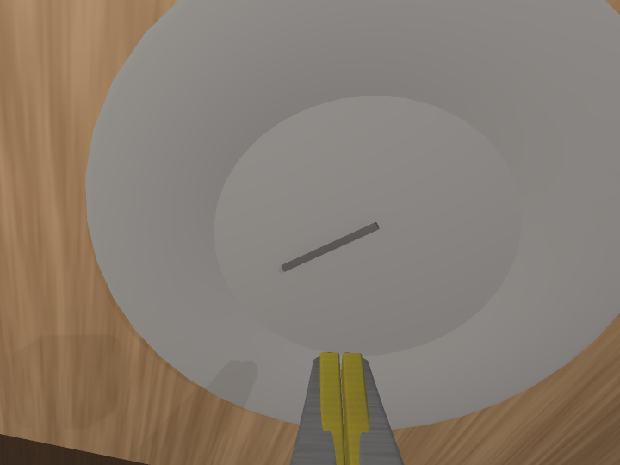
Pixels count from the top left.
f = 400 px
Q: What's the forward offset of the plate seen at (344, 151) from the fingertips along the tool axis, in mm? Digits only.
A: 80
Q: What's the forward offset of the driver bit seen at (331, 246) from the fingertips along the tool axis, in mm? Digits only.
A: 75
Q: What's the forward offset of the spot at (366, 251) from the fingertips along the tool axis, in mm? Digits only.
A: 79
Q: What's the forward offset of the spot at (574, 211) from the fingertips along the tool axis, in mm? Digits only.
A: 71
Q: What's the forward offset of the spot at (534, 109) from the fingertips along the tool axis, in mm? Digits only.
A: 73
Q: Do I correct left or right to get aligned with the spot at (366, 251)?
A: right
